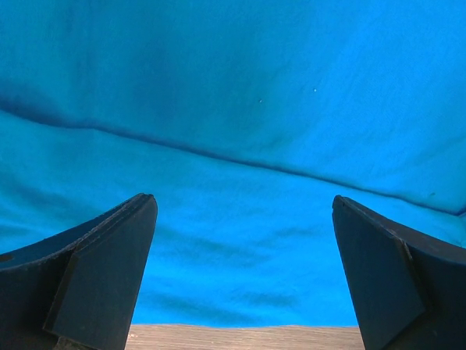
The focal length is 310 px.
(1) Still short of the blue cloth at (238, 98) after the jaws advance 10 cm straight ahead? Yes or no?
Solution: no
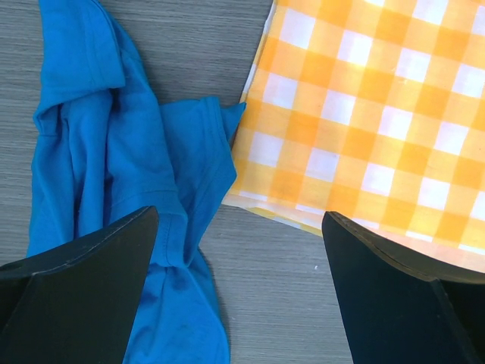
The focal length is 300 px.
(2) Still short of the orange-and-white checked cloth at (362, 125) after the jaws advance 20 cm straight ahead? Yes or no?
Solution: no
